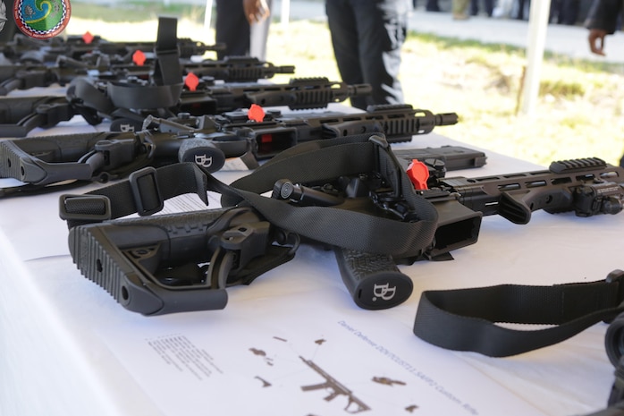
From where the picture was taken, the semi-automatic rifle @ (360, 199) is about 1.31 m away.
